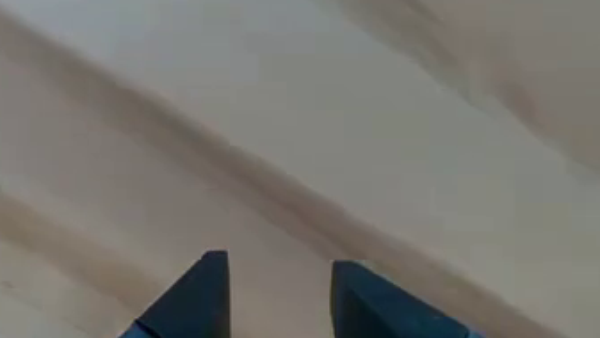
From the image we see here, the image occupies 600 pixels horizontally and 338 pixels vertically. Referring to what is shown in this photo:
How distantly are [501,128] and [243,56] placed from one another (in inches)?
2.21

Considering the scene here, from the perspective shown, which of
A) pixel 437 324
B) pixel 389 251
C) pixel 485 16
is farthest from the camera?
pixel 389 251

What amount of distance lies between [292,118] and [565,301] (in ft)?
0.262

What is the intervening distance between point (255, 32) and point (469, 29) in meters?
0.042

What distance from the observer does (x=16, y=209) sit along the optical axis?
139 mm

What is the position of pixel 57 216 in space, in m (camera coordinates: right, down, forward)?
(-0.061, 0.012, 0.139)

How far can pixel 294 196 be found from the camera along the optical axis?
0.442 feet

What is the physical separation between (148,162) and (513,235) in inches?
3.36

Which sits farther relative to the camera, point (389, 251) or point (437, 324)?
point (389, 251)

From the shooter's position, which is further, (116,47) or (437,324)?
(116,47)

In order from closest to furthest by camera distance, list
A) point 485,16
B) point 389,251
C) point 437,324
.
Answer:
point 437,324 → point 485,16 → point 389,251

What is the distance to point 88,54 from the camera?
0.121 meters

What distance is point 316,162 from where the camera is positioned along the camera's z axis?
0.429ft

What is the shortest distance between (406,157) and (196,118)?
4.7 cm

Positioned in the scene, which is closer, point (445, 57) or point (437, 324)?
point (437, 324)

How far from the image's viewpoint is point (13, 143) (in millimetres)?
131

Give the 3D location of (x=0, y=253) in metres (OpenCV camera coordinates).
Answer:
(-0.080, 0.022, 0.145)

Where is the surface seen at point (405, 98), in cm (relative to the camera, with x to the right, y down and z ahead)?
(2.1, -1.5, 12.4)

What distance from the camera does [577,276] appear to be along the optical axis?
0.465 ft

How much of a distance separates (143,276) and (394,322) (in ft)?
0.282

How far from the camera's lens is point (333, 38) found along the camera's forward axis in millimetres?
119

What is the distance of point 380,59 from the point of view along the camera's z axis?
0.395 feet

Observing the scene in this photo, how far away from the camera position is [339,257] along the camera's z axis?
0.464 feet
